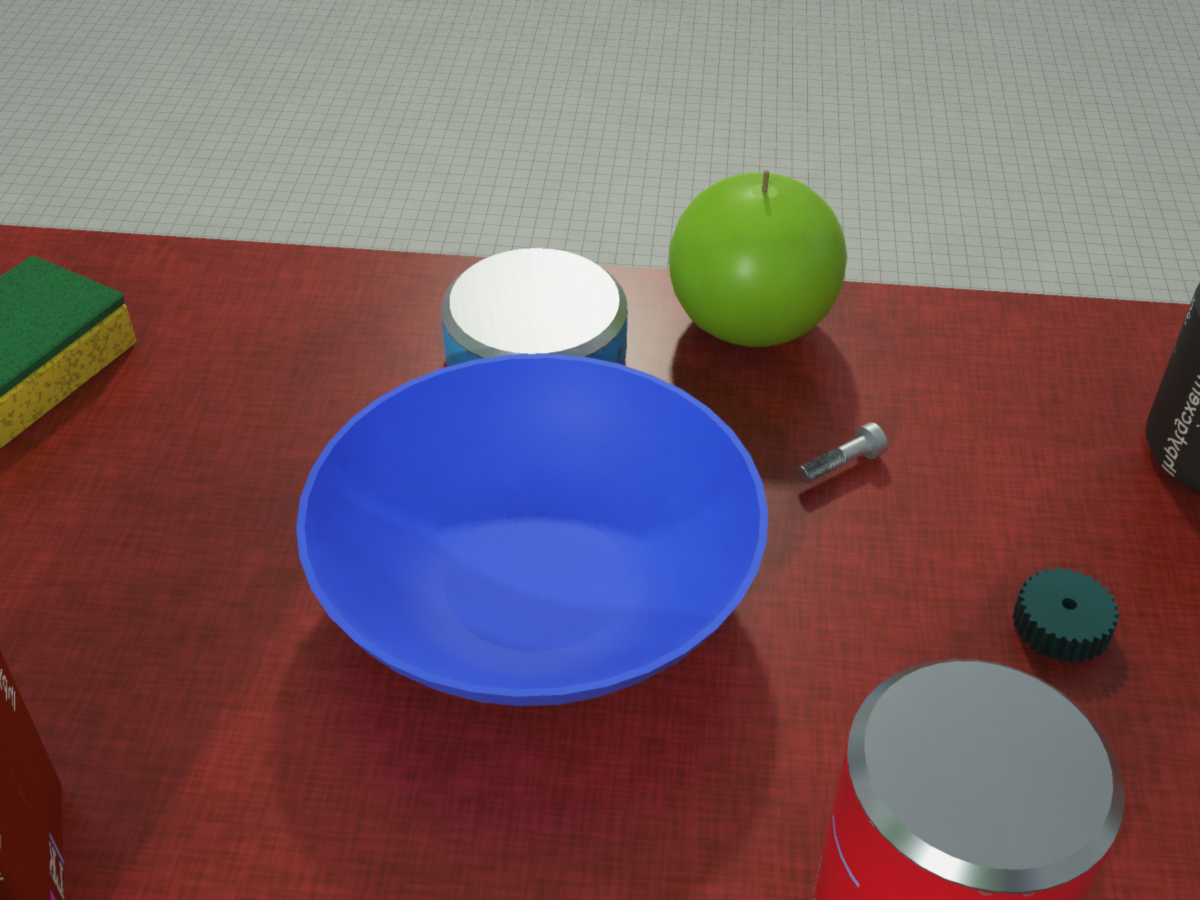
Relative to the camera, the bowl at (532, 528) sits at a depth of 58.9 centimetres.
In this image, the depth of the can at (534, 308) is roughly 64.4 centimetres.
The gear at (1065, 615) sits 54.6 centimetres from the camera.
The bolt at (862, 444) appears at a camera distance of 61.7 centimetres.
